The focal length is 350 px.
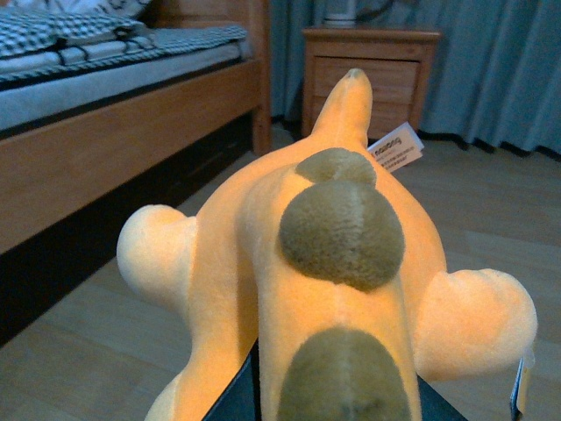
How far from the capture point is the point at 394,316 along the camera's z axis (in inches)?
2.53

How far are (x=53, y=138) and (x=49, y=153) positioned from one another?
0.030 meters

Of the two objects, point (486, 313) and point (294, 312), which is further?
point (486, 313)

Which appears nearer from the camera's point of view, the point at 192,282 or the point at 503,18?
the point at 192,282

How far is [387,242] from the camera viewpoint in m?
0.063

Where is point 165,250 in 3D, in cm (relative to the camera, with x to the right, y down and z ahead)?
(-4.8, 1.5, 14.5)

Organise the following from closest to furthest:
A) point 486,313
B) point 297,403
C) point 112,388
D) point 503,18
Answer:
1. point 297,403
2. point 486,313
3. point 112,388
4. point 503,18

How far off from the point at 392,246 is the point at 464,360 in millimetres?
88

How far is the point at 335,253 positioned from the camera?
0.197 ft

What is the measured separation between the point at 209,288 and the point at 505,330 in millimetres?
106

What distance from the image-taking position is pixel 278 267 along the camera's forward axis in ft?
0.219

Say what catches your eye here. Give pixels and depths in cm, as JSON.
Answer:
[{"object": "plush toy", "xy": [264, 263], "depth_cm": 7.1}]

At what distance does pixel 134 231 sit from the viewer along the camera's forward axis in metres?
0.159

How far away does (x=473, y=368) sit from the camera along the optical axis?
0.123 m

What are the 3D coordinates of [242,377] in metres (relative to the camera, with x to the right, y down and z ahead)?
(-0.008, 0.033, 0.069)

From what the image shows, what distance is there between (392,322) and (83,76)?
80.1cm

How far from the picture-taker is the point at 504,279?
0.138 m

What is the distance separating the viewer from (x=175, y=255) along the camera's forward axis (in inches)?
5.56
